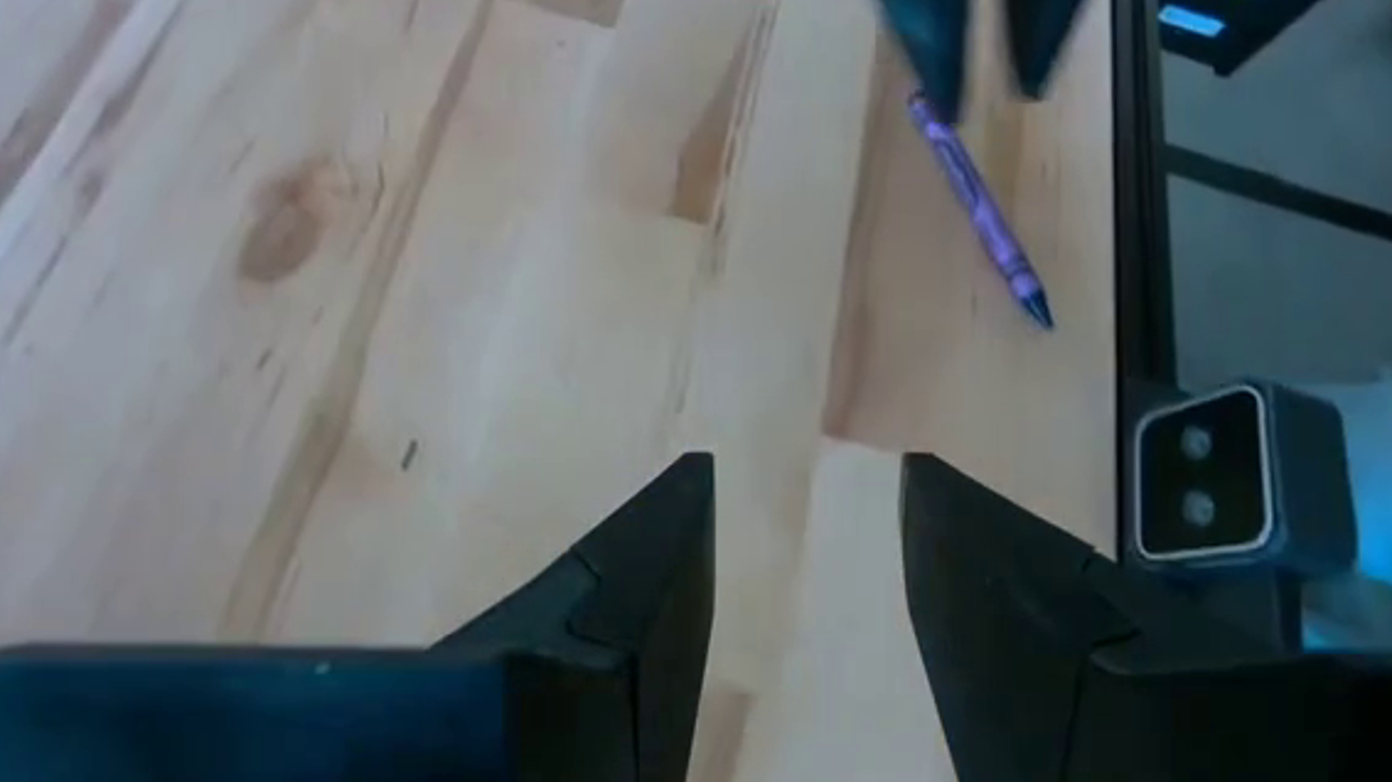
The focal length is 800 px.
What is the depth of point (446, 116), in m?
0.237
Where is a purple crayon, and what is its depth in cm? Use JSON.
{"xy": [1002, 247], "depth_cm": 25.9}
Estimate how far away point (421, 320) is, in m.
0.214
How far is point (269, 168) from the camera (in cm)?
21.9
